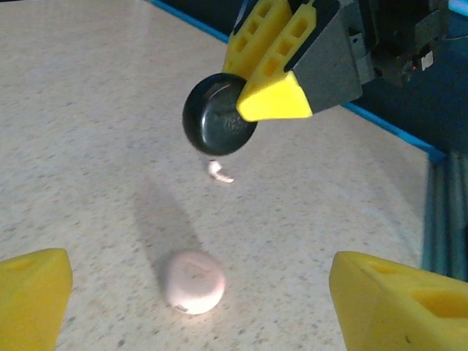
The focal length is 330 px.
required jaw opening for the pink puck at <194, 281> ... 2 in
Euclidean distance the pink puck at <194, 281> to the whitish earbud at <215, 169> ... 6 in
